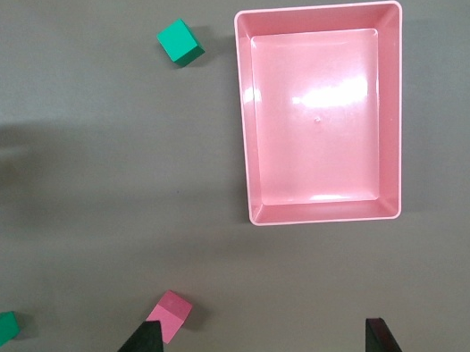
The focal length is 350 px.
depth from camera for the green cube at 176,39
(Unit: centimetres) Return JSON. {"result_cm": 54.4}
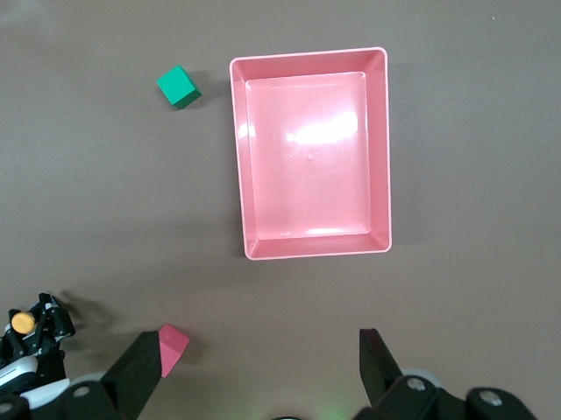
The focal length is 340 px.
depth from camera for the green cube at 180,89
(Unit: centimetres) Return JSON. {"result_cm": 56.8}
